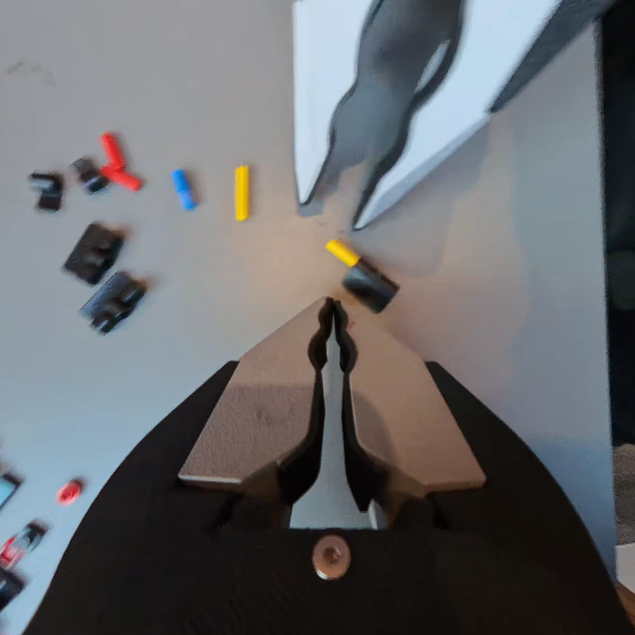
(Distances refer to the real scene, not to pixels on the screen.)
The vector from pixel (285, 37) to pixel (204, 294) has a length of 5 inches.
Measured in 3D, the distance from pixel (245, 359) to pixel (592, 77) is 9 inches.
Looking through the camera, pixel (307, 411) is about 3 inches away.
